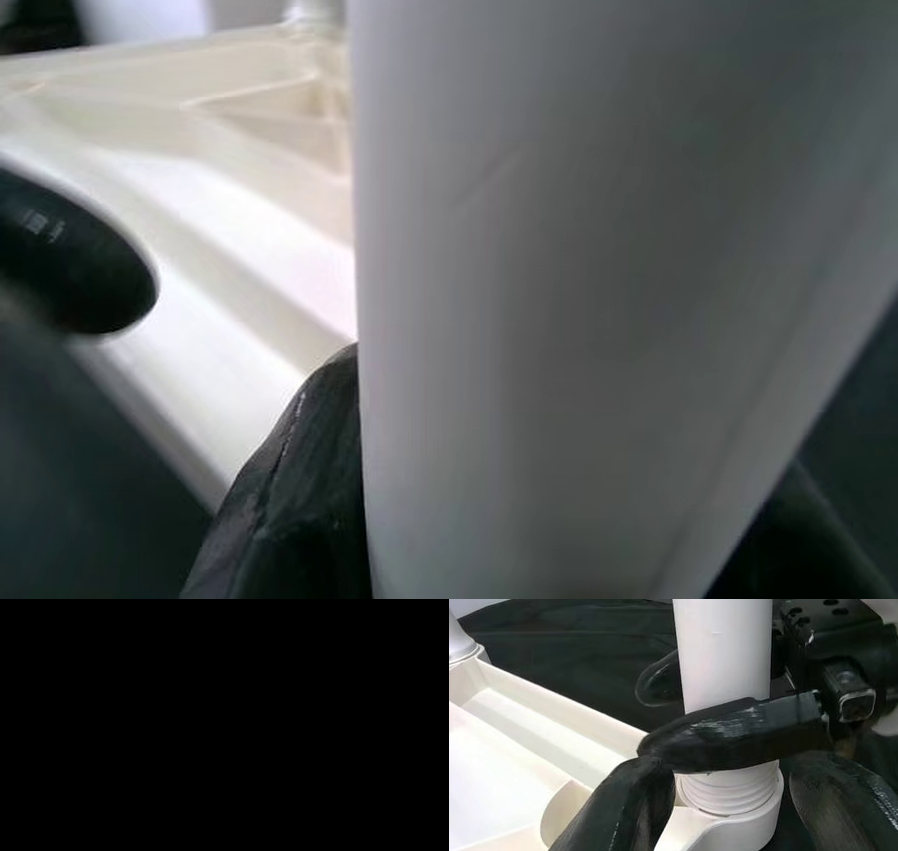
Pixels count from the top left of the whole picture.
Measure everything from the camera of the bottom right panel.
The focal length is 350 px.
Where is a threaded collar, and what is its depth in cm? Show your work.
Location: (729, 790)
Edge pixels: (681, 798), (776, 785)
Size in pixels = √((776 - 681)² + (798 - 785)²) = 96 px
Real size ≈ 4.9 cm
Distance from the camera = focal length · real size / size in pixels = 350 · 4.9 / 96 = 17.9 cm
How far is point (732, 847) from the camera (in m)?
0.18
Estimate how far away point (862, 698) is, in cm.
11.4
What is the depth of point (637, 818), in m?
0.07
